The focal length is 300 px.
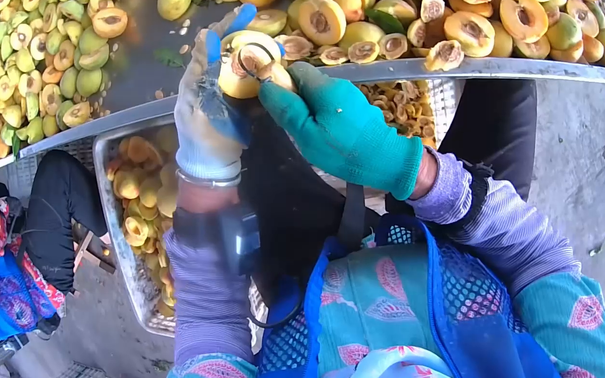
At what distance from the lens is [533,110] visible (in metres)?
0.339

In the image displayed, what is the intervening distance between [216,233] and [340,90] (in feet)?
0.540

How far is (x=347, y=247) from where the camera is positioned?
13.56 inches

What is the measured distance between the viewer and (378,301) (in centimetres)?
22.5

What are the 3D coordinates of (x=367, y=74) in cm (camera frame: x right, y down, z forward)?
(6.8, -11.9, 29.0)

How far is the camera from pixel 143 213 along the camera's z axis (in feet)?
1.967

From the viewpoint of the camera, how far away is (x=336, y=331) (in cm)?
21.5

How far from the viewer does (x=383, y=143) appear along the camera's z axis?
0.207m

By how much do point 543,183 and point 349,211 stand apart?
70.4 cm

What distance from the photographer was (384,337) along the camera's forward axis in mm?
200

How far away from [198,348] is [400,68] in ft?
1.172

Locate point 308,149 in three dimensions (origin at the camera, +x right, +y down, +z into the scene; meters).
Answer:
(0.005, -0.029, 0.216)

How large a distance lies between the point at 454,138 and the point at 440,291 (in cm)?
30.5

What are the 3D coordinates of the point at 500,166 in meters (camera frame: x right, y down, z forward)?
(0.283, -0.030, 0.357)

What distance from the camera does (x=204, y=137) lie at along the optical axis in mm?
220

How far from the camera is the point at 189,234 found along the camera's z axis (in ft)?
0.890

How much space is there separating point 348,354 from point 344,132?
165 mm
